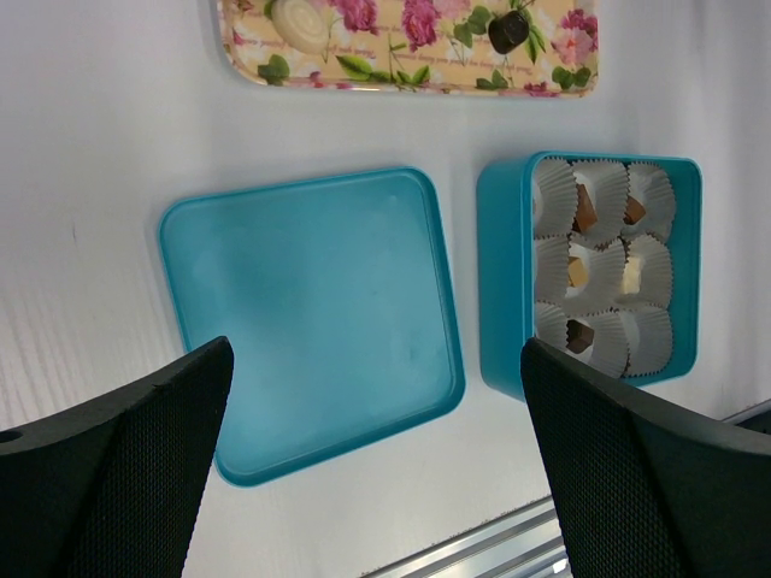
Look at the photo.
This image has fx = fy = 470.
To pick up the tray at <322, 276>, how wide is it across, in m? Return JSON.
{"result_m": 0.188}
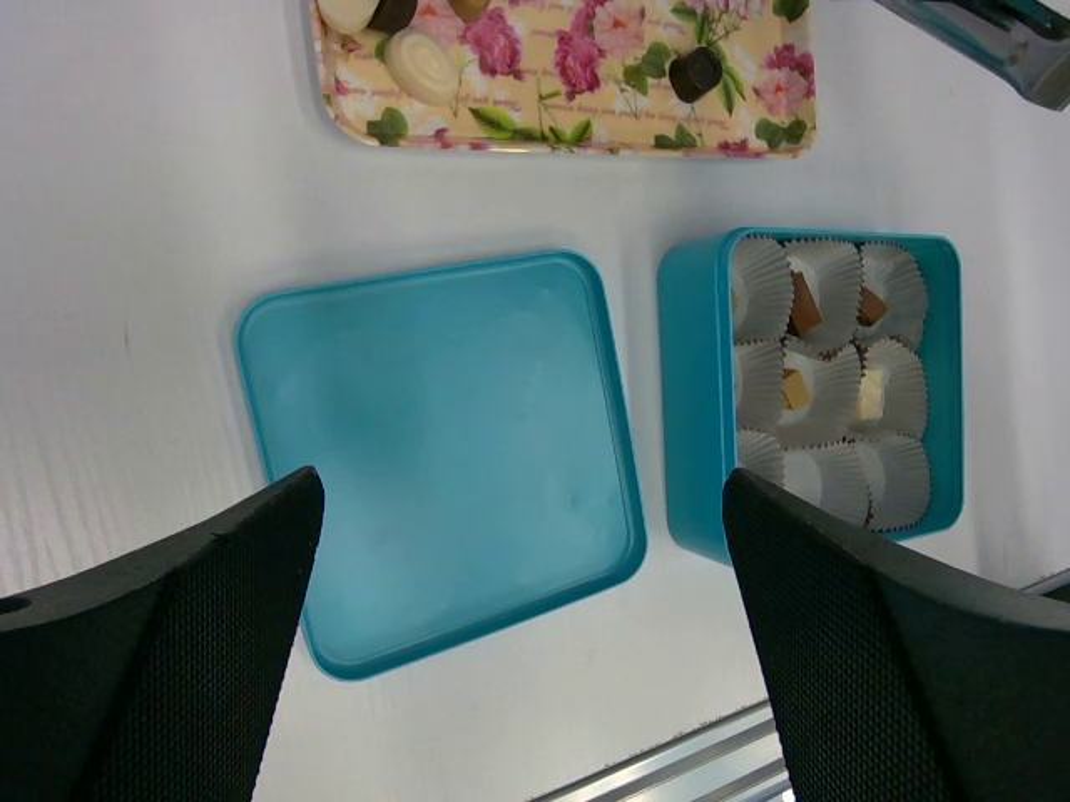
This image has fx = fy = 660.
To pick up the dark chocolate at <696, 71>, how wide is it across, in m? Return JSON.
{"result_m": 0.030}
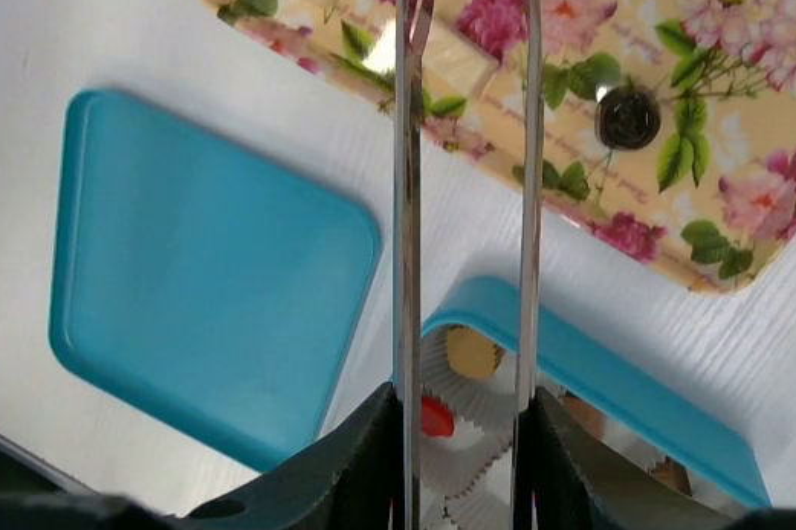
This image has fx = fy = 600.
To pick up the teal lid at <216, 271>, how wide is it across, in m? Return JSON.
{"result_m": 0.190}
